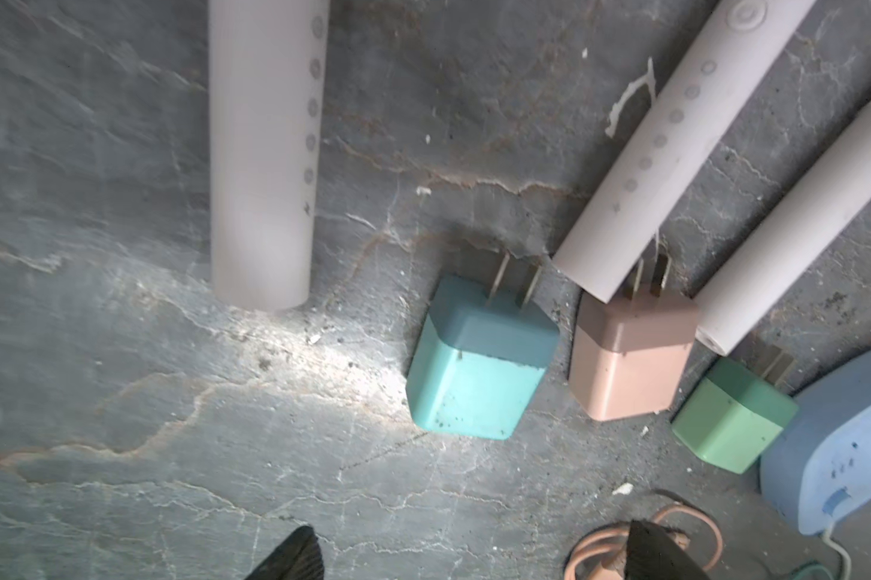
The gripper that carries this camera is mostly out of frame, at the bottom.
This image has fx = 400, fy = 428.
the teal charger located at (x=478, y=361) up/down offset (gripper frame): 0.020 meters up
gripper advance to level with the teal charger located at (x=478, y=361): 0.048 meters
